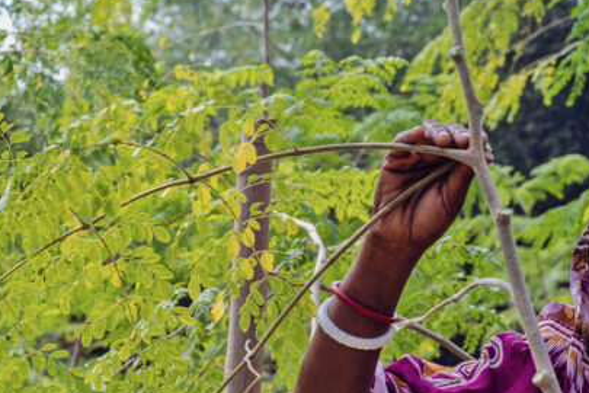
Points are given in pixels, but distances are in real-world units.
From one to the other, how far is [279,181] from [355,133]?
2179 mm

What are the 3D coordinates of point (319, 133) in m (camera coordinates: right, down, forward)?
(0.10, -0.24, 4.04)

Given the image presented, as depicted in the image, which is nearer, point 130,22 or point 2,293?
point 2,293

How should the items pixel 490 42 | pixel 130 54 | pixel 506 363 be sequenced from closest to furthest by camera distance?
pixel 506 363
pixel 130 54
pixel 490 42

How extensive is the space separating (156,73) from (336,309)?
334 cm

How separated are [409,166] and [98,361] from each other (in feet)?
4.06

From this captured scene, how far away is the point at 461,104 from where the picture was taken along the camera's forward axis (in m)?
4.72

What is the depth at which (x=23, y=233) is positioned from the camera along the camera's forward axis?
196 cm

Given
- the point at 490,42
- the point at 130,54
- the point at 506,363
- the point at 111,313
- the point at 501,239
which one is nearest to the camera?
the point at 501,239

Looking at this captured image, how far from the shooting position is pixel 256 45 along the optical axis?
1407cm

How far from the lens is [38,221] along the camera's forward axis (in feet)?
6.19

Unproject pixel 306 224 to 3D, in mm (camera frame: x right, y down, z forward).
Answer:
(28, 67, 2458)

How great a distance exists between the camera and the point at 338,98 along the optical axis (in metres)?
3.53

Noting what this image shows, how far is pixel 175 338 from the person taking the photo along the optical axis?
2.66 m

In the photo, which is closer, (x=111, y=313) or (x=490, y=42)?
(x=111, y=313)

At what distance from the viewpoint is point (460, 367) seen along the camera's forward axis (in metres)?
1.99

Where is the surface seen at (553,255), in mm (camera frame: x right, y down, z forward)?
(1762, 398, 7023)

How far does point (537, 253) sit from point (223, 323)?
11.4 feet

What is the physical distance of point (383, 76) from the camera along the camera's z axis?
347 cm

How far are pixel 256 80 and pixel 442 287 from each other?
0.86m

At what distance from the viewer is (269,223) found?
2.51 metres

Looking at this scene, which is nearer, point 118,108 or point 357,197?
point 118,108

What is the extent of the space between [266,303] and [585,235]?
674mm
